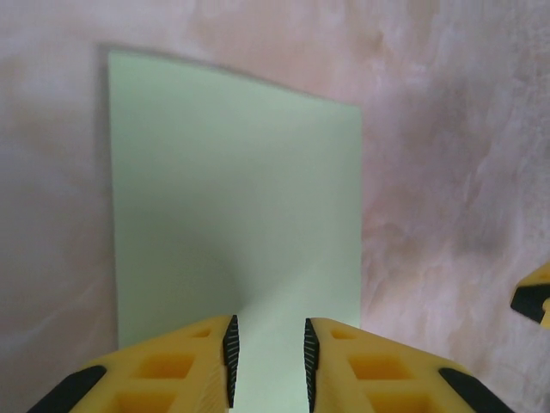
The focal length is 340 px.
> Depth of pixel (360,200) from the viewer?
About 144mm.
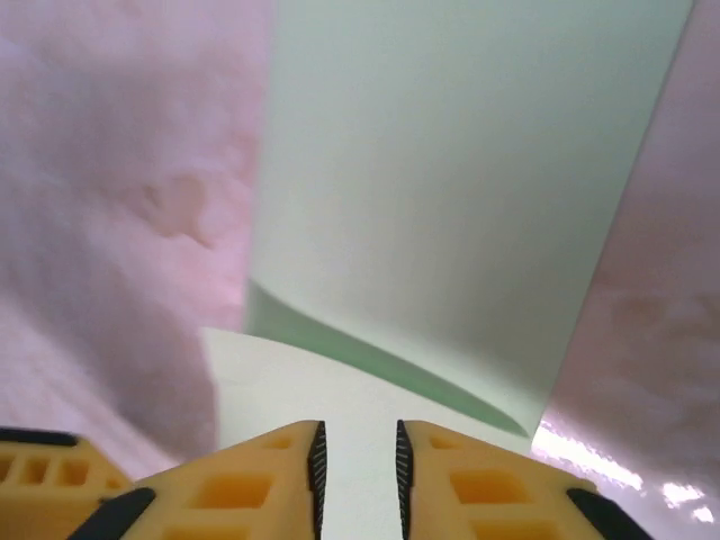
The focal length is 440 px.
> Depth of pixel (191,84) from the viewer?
About 152mm.
